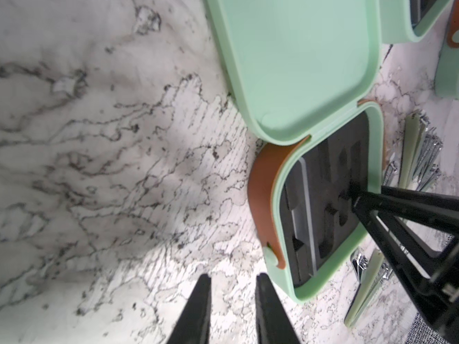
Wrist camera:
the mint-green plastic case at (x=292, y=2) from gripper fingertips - 11.5 centimeters.
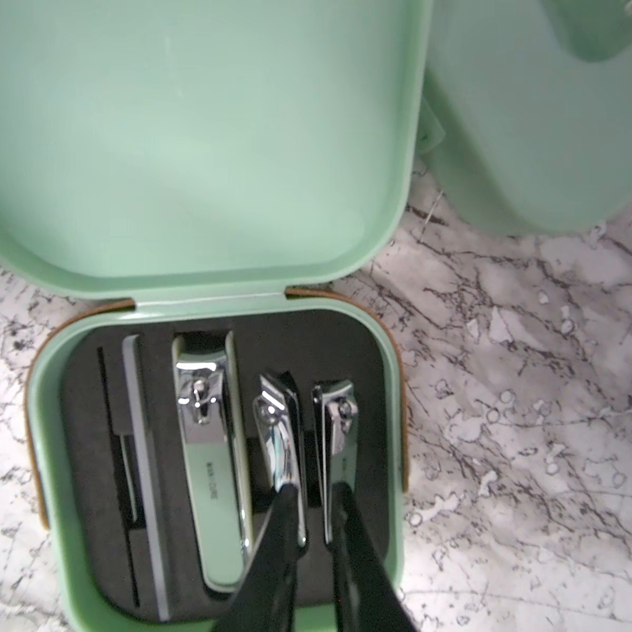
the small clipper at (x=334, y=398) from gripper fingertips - 2.9 centimeters.
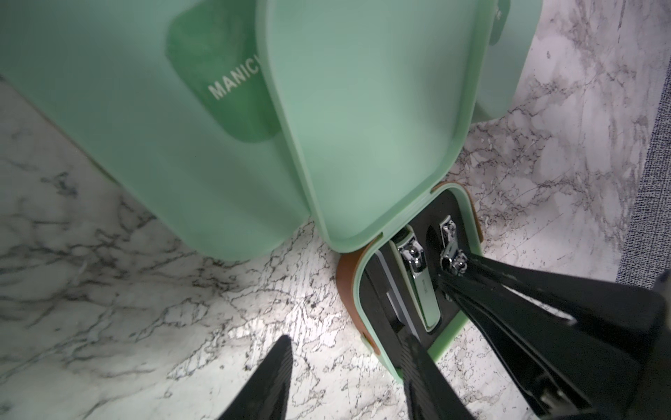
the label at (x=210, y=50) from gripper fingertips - 10.8 centimeters.
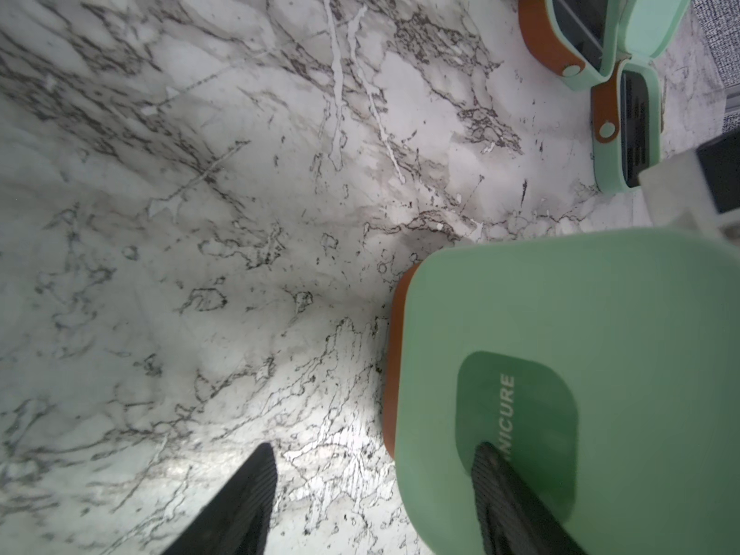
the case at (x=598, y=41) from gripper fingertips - 32.4 centimeters.
